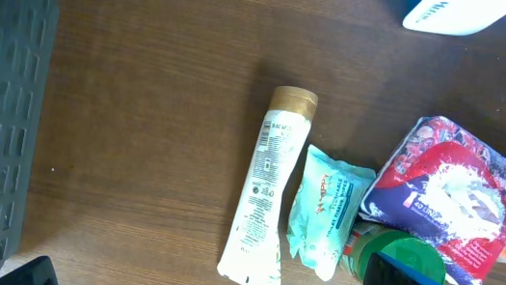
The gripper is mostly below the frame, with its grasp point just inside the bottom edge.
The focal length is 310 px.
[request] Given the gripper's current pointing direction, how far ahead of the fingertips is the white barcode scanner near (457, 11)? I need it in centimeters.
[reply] Roughly 28.6 centimeters.
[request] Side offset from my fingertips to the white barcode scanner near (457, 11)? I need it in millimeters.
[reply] Right by 253 millimeters.
